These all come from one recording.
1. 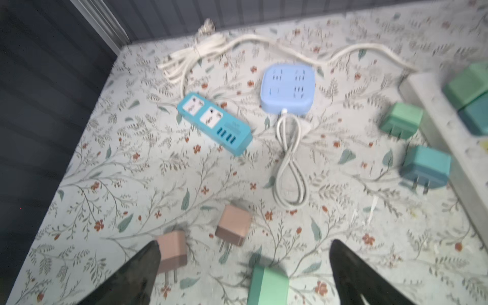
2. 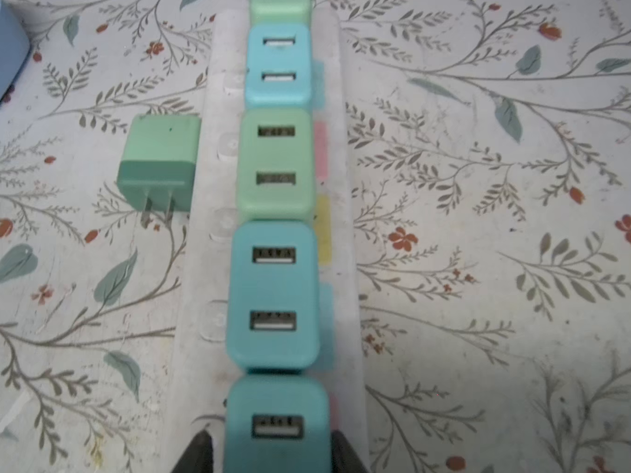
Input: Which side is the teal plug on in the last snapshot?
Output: left
